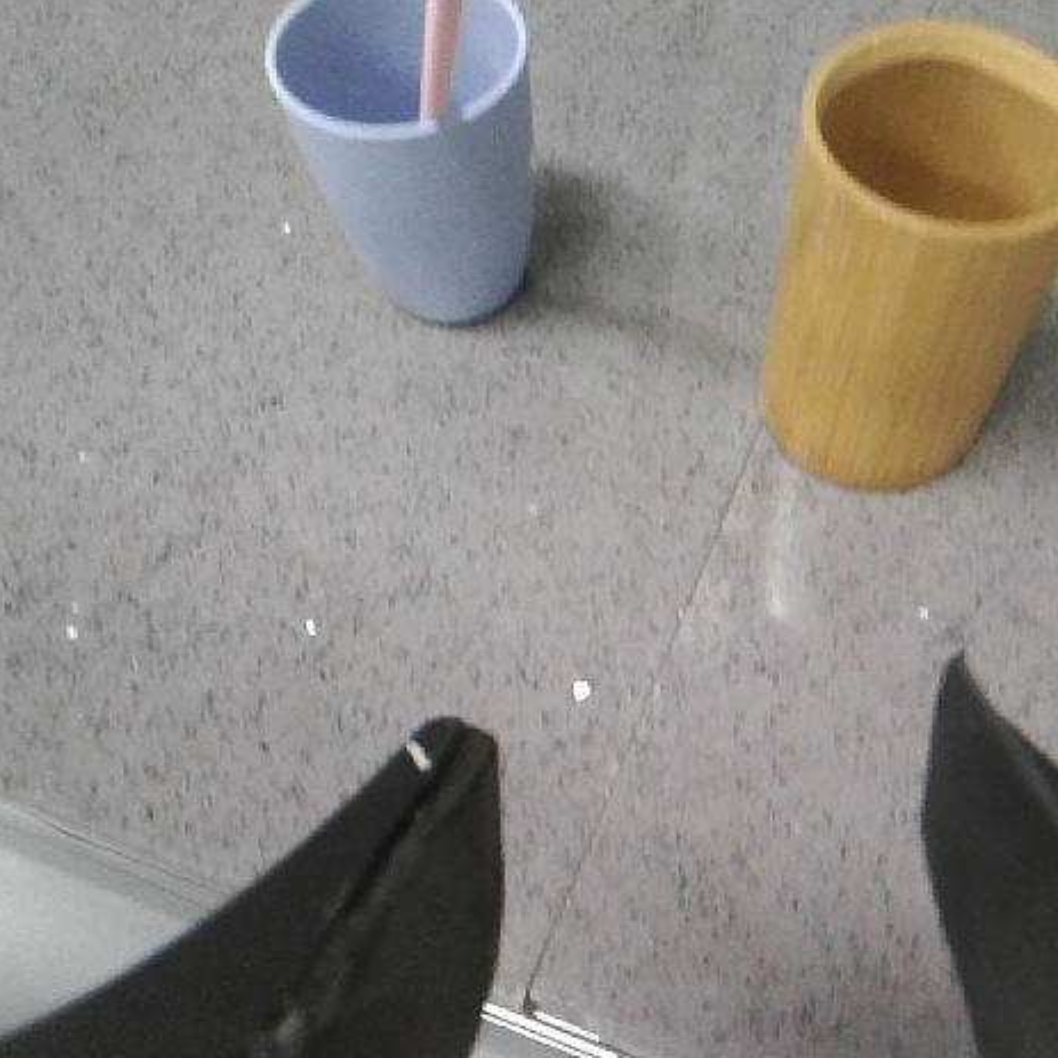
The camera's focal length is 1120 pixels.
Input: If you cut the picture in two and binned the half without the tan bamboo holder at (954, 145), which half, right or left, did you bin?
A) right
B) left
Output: B
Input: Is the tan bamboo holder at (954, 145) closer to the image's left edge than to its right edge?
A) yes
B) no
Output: B
